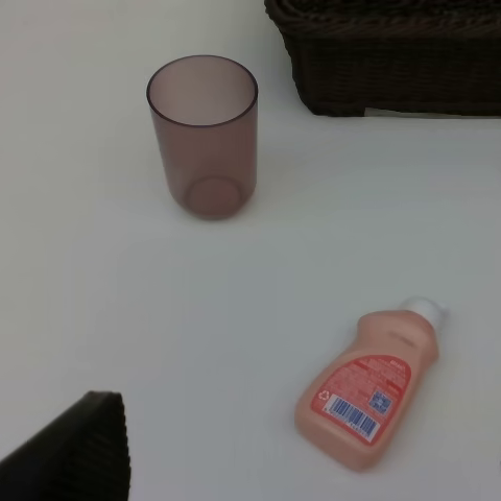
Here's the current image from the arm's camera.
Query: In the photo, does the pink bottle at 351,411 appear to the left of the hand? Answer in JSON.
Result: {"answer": false}
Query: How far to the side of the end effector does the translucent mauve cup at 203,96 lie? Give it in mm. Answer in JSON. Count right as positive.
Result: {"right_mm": -68}
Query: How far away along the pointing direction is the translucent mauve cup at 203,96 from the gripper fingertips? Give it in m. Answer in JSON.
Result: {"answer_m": 0.343}
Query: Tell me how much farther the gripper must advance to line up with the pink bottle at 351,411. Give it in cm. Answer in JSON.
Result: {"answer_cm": 18.8}
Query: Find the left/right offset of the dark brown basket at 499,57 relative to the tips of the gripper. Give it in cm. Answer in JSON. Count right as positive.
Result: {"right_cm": 14.7}
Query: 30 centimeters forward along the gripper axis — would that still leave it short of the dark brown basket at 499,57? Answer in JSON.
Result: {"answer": true}
